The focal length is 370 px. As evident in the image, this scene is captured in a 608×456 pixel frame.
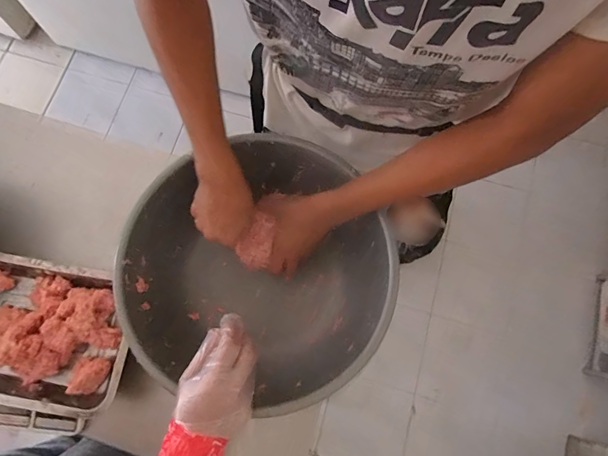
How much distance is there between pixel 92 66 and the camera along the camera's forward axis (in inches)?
66.61

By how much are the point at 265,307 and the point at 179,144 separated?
1189 millimetres

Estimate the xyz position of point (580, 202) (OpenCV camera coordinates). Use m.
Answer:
(1.025, -0.093, 1.359)

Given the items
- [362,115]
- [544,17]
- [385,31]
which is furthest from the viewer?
[362,115]

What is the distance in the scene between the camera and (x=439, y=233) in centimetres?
136.4

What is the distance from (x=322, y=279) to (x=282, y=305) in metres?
0.08

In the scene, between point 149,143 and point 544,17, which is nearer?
point 544,17

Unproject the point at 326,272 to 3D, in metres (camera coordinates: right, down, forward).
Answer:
(0.040, 0.078, 0.640)

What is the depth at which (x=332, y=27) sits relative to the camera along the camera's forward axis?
0.29 m

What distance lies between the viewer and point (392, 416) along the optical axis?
1.31 m

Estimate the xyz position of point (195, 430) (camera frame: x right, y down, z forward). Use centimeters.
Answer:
(-11.5, 21.4, 38.8)

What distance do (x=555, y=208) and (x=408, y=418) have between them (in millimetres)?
949

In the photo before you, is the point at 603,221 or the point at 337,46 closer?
the point at 337,46

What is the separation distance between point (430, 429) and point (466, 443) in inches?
5.59

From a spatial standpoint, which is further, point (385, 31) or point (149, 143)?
point (149, 143)

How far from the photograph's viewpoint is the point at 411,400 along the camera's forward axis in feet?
4.37

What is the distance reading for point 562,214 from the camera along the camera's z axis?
1.38 metres

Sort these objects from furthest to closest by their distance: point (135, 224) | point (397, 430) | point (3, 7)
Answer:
1. point (3, 7)
2. point (397, 430)
3. point (135, 224)

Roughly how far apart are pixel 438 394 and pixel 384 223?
1.10 m

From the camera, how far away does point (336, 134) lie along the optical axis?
53.6 centimetres

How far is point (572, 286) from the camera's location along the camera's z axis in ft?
4.63

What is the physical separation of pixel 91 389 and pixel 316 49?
567 millimetres

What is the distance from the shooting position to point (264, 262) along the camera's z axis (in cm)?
58.8
